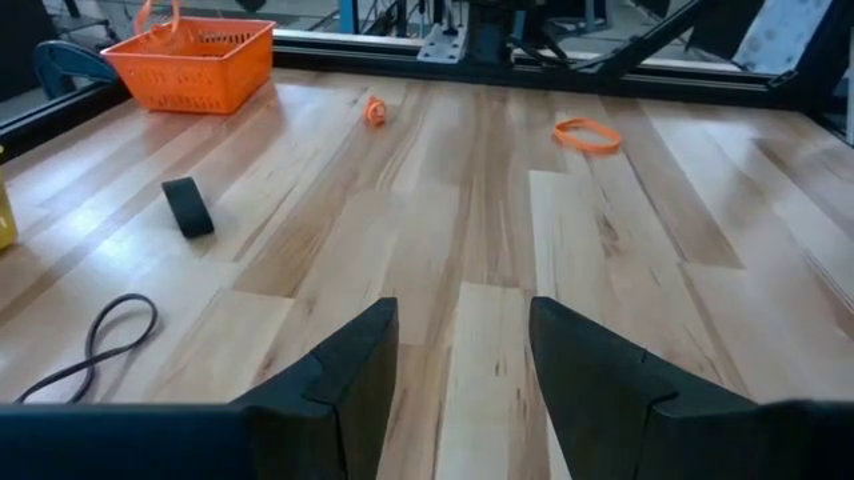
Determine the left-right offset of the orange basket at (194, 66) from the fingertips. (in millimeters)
221 millimeters to the left to line up with the orange basket at (194, 66).
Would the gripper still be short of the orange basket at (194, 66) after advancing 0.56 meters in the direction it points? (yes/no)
No
